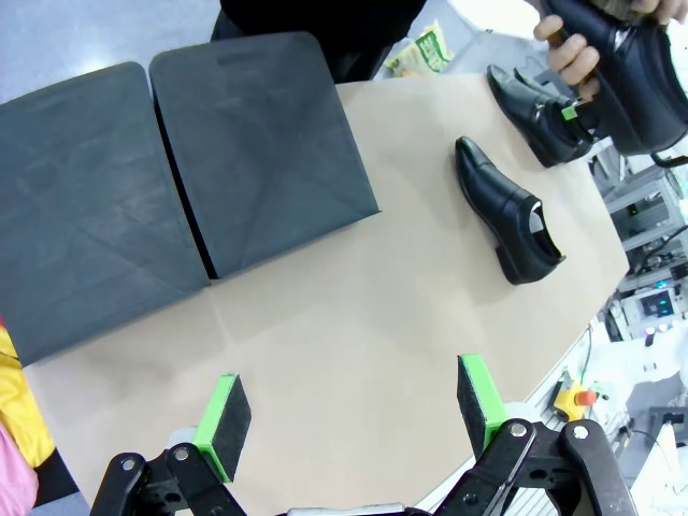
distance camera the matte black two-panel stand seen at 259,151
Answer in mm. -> 396 millimeters
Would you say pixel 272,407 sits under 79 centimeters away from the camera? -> yes
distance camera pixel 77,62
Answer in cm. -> 130 centimeters
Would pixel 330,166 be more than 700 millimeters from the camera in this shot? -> no
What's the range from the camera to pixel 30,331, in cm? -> 27 centimeters
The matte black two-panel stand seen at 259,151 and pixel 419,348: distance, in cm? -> 33 centimeters
